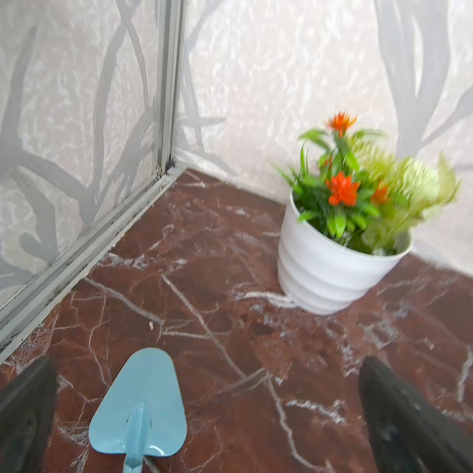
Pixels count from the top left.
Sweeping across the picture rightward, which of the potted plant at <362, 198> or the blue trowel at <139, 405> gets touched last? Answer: The potted plant.
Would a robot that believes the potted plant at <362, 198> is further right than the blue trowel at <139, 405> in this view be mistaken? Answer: No.
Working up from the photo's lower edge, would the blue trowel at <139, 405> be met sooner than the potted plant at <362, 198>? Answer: Yes.
